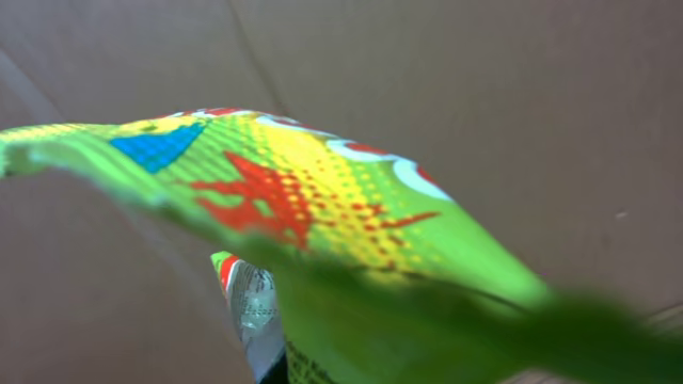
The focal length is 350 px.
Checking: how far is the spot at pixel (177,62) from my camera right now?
22.1 cm
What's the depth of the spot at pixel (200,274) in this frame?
27.6 cm
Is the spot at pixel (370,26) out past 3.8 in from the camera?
yes
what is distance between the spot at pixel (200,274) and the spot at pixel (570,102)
30.3 cm
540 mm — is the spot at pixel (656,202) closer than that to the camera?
yes
